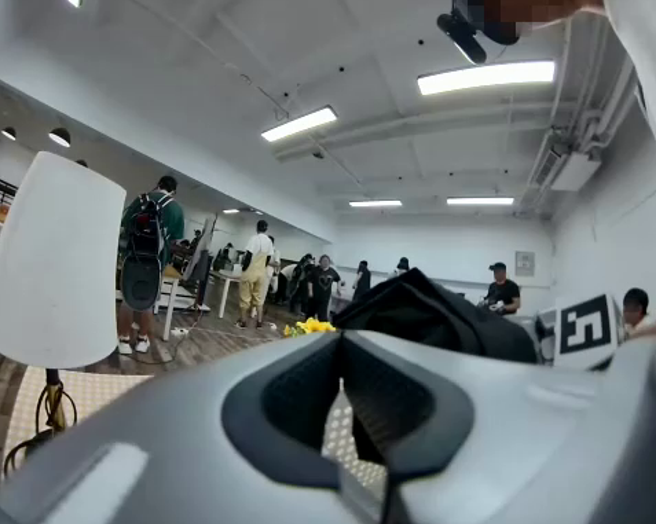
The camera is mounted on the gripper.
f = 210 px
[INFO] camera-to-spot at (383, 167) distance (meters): 3.62
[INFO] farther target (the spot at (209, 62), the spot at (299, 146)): spot at (299, 146)
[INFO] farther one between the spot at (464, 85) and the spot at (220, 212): spot at (220, 212)
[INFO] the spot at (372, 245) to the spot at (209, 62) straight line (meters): 4.88
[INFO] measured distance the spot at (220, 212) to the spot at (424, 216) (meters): 5.52
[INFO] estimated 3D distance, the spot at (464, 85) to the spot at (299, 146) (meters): 2.99
